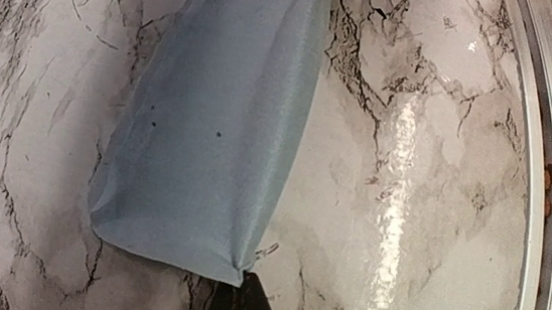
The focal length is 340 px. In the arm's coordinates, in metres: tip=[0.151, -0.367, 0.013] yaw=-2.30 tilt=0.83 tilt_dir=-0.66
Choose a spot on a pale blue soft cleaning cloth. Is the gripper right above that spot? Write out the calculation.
Pale blue soft cleaning cloth: at (191, 175)
Where the gripper would land: (241, 285)
Error right in the picture ≈ -0.016 m
Error up in the picture ≈ 0.036 m
Picture right, in the arm's axes = (cos(yaw), sin(yaw)) = (cos(-2.30), sin(-2.30)) = (-0.666, -0.746)
Picture up, in the arm's axes = (-sin(yaw), cos(yaw)) = (0.746, -0.666)
Move = error right × picture right + error up × picture up = -0.016 × (-0.666, -0.746) + 0.036 × (0.746, -0.666) = (0.038, -0.012) m
Target = tip + move = (0.151, -0.367) + (0.038, -0.012) = (0.189, -0.379) m
Length of the move = √(0.038² + (-0.012)²) = 0.040 m
Lined up (within 0.02 m)? 0.040 ≥ 0.02, so no
